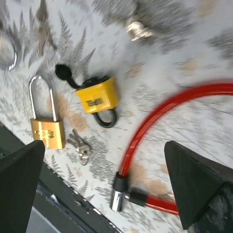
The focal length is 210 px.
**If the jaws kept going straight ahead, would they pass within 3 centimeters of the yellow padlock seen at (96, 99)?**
No.

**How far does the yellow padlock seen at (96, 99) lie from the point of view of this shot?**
Roughly 25.7 centimeters.

